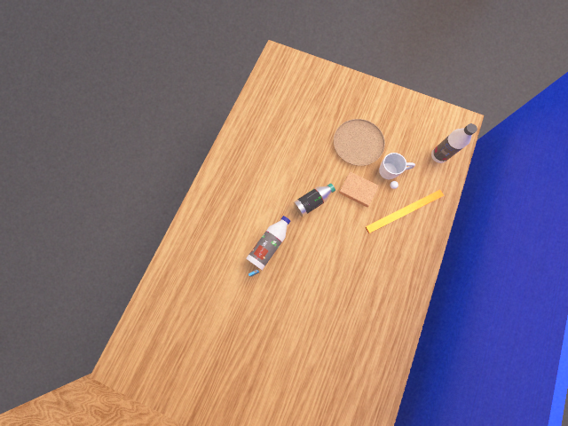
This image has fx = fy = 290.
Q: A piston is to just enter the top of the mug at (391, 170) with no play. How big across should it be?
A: 6.8 cm
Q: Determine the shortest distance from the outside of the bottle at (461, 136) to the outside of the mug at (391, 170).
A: 9.3 cm
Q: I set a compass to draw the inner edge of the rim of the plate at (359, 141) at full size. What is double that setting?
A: 17.1 cm
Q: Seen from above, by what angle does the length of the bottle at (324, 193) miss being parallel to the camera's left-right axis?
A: 33°
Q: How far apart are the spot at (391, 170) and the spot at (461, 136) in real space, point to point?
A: 22.0 cm
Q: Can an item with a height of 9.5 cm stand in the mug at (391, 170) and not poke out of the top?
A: no
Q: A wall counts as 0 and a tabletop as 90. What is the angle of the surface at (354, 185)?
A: 90°
